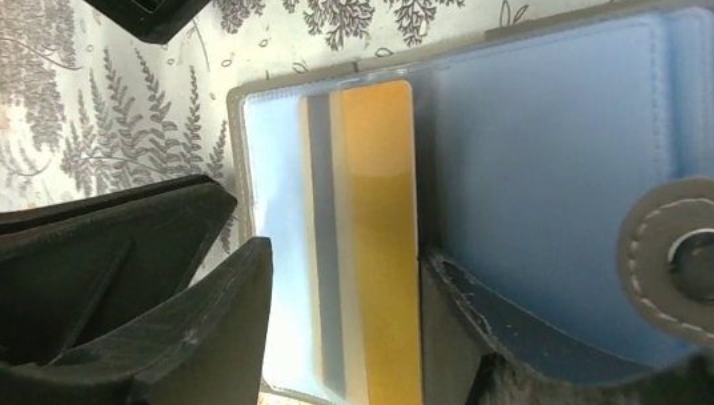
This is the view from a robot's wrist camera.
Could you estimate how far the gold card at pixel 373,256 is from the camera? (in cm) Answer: 14.7 cm
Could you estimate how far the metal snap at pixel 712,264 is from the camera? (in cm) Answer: 9.3 cm
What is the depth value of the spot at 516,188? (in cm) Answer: 12.2 cm
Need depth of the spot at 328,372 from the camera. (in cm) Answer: 17.0 cm
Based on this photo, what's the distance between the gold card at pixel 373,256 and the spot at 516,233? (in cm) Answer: 3.8 cm
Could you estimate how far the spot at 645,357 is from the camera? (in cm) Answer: 10.7 cm
